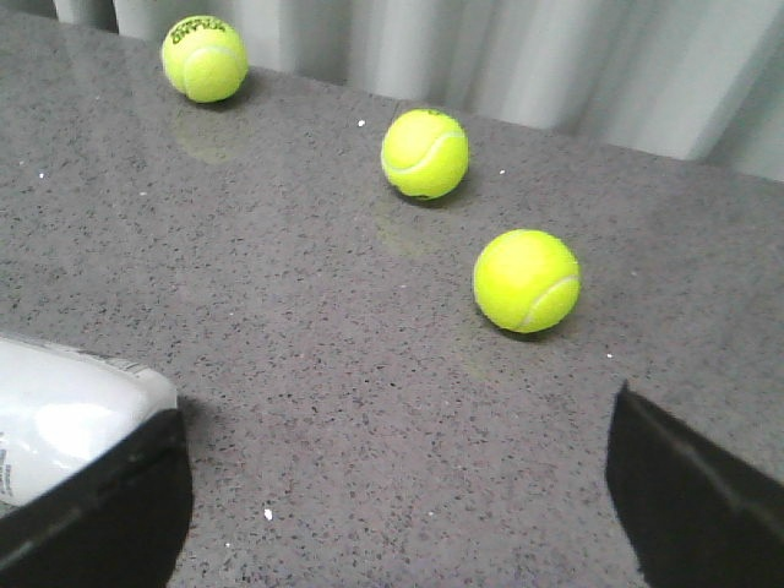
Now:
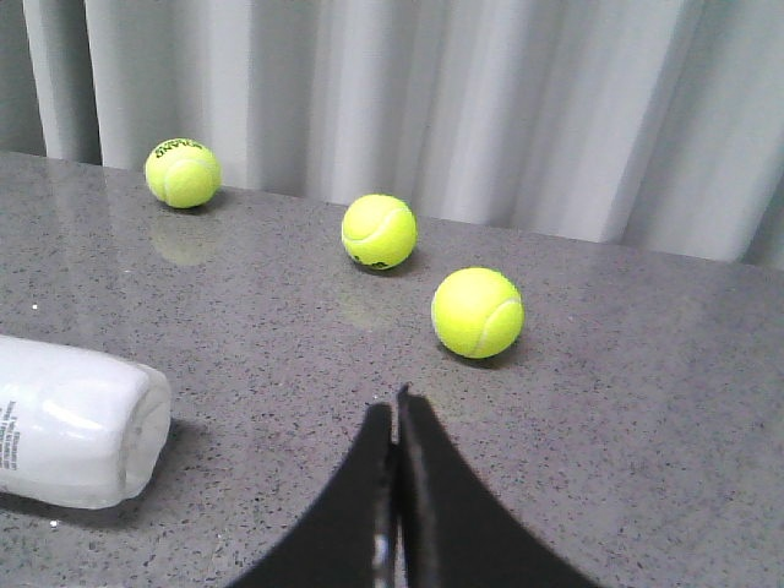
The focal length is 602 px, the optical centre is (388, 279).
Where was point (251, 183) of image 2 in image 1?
[285, 62]
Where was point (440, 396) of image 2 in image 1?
[472, 377]
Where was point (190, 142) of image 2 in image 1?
[211, 23]
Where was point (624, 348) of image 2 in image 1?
[689, 317]
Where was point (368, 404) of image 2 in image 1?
[393, 385]
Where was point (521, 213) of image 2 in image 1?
[596, 115]
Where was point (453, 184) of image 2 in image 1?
[520, 79]
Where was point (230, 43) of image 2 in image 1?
out of view
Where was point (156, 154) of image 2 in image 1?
[172, 39]
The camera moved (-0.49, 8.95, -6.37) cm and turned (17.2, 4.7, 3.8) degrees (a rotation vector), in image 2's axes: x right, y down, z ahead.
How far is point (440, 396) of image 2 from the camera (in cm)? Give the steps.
In image 1: (472, 377)
Lens distortion: small
Without the rotation = (472, 377) rotated by (-17.2, -4.7, -3.8) degrees = (441, 572)
Disparity in y = 572 - 396 = 176 px
Pixels from centre = 572 - 279 = 293 px
Depth = (focal length · move down - pixels from centre · move ahead) / disparity = (602 · 8.95 - 293 · (-6.37)) / 176 = (5387.9 - (-1866.41)) / 176 = 7254.31 / 176 = 41.2 cm
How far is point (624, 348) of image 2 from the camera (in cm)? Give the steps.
In image 1: (689, 317)
Lens distortion: small
Without the rotation = (689, 317) rotated by (-17.2, -4.7, -3.8) degrees = (653, 483)
Disparity in y = 483 - 348 = 135 px
Pixels from centre = 483 - 279 = 204 px
Depth = (focal length · move down - pixels from centre · move ahead) / disparity = (602 · 8.95 - 204 · (-6.37)) / 135 = (5387.9 - (-1299.48)) / 135 = 6687.38 / 135 = 49.5 cm
